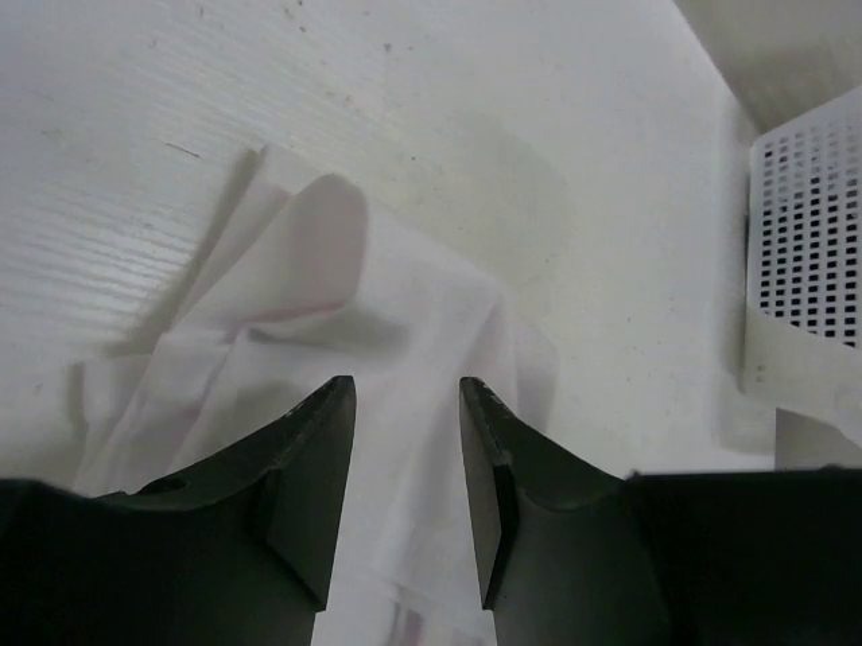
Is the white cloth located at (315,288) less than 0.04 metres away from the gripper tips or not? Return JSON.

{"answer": false}

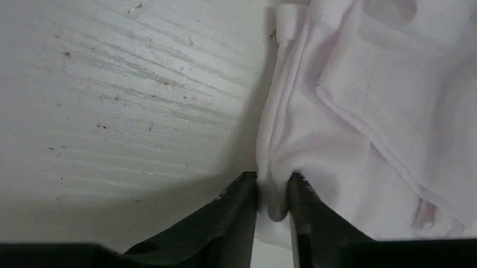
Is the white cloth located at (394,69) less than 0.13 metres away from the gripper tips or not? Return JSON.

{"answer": true}

